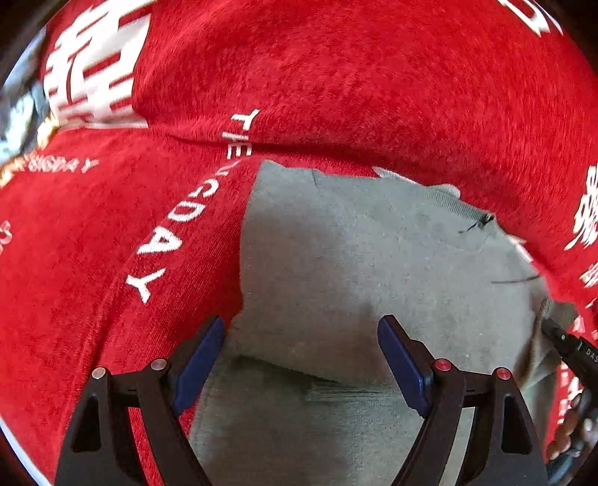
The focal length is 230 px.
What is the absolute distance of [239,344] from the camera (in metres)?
0.123

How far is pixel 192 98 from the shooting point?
0.189m

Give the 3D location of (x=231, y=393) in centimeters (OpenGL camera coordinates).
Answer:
(-4.1, -8.2, -11.4)

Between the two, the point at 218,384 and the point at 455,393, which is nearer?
the point at 455,393

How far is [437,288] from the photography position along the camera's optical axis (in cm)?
17.5

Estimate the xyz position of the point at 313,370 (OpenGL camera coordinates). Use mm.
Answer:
(7, -67, -123)

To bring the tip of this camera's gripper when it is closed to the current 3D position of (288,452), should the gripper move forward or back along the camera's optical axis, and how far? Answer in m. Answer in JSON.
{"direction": "back", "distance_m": 0.033}

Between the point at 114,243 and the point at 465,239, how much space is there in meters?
0.372

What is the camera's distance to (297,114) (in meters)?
0.183

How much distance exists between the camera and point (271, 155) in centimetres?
23.3

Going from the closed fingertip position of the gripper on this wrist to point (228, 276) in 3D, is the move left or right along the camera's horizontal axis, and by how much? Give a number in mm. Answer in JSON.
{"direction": "left", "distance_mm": 51}

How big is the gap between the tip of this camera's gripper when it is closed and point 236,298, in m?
0.049

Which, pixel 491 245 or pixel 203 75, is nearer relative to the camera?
pixel 203 75

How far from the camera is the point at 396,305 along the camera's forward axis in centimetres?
15.5

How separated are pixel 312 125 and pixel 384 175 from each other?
0.107 m

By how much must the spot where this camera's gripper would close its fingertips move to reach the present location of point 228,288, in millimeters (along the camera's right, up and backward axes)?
(-51, 12, -23)

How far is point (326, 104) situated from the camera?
0.560 ft

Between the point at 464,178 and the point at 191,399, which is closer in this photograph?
the point at 191,399

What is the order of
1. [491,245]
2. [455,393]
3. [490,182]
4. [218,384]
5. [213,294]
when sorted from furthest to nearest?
[491,245] > [490,182] > [213,294] > [218,384] > [455,393]

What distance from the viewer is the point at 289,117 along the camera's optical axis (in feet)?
0.612

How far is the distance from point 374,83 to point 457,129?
8.7cm

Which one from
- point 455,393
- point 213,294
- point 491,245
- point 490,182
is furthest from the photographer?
point 491,245

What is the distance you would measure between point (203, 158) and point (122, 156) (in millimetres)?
126

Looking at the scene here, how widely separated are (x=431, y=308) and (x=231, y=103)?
0.269 m

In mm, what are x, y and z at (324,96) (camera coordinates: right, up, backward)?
(21, 139, -167)

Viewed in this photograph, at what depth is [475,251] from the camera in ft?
0.711

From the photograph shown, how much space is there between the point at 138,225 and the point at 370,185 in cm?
23.6
